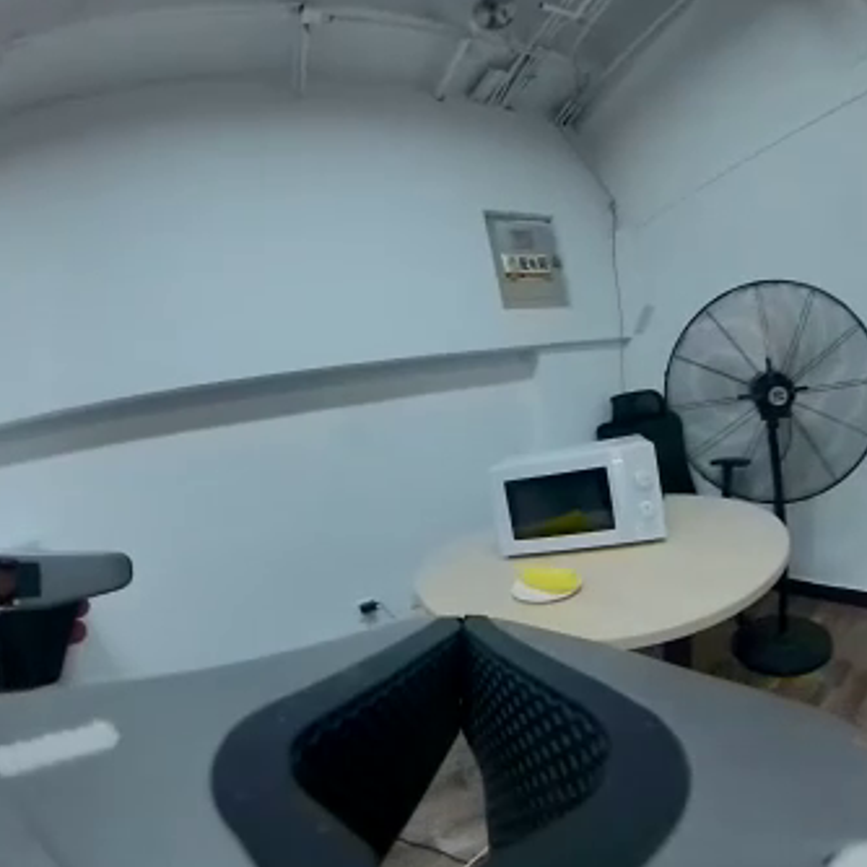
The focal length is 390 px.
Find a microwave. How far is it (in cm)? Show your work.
Pixel: (585, 497)
Edge pixels: (493, 507), (658, 487)
Apparent span = sqrt((658 - 493)^2 + (507 - 487)^2) = 166 px
Actual span: about 42.7 cm
Distance = focal length * actual span / apparent span = 390 * 42.7 / 166 = 100.3 cm
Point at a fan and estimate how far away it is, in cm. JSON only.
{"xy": [774, 372], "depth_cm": 117.0}
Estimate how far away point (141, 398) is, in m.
1.303
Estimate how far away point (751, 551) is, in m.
0.724
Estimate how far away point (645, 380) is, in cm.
222.5
